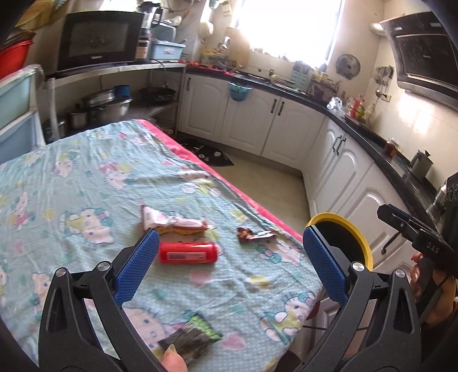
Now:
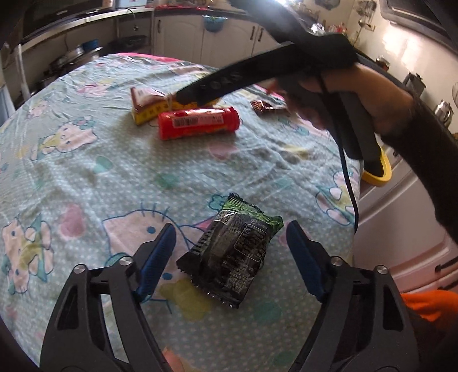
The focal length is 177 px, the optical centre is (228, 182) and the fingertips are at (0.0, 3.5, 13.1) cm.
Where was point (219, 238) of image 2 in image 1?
[181, 338]
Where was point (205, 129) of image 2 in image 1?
[191, 262]
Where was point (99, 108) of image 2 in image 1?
[116, 205]
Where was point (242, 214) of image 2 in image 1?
[197, 329]
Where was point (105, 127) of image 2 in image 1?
[120, 232]
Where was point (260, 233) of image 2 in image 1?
[204, 341]
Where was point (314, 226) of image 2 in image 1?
[250, 339]
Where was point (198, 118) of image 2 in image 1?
[186, 255]
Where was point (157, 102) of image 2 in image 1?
[160, 227]
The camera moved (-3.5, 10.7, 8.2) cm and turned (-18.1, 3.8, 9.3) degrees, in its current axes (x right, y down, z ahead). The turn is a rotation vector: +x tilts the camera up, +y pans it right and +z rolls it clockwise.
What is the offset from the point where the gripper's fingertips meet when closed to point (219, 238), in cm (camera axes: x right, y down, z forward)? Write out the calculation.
In image 1: (181, 338)
Lens distortion: too large to triangulate
Depth ≈ 11.3 cm
Right of the camera = (x - centre x) · depth / focal length = (219 - 228) · 11.3 / 177 = -0.6 cm
Down from the camera = (y - centre y) · depth / focal length = (238 - 182) · 11.3 / 177 = 3.6 cm
Offset = (right, down, depth) - fingertips = (-0.6, 3.6, 11.3) - (0.0, 3.5, 13.1) = (-0.6, 0.1, -1.8) cm
Between the fingers? yes
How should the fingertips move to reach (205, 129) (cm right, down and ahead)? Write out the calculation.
In image 1: (191, 262)
Lens distortion: too large to triangulate
Depth ≈ 18.5 cm
Right of the camera ≈ -2.5 cm
Down from the camera ≈ -5.7 cm
Offset = (right, down, depth) - fingertips = (-2.5, -5.7, 18.5) - (0.0, 3.5, 13.1) = (-2.5, -9.2, 5.4) cm
Between the fingers? no
